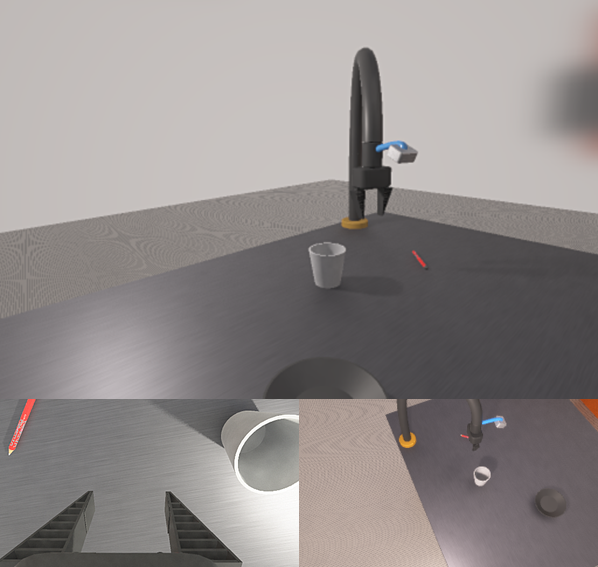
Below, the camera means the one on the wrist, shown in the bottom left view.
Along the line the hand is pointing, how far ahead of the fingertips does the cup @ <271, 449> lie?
10.0 centimetres

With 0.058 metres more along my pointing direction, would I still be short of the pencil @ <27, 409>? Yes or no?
Yes

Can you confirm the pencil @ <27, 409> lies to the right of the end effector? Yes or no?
No

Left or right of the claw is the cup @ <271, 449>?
Right

